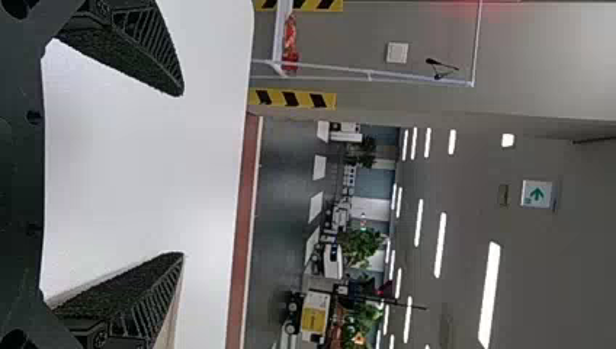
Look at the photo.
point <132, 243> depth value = 31.2 cm
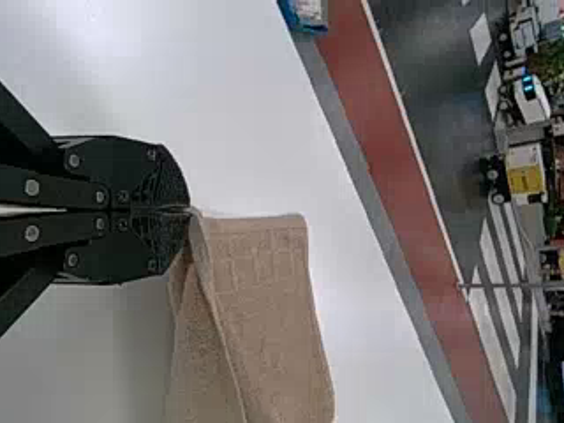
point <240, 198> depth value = 39.4 cm
